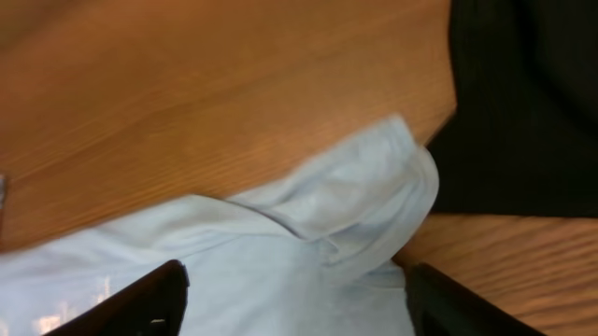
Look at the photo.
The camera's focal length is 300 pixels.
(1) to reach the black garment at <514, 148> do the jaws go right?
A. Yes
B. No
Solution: A. Yes
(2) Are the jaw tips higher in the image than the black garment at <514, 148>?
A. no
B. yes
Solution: A. no
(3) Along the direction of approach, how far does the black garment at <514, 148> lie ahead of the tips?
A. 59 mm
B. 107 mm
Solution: B. 107 mm
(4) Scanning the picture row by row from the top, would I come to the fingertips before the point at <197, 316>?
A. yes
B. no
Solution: A. yes
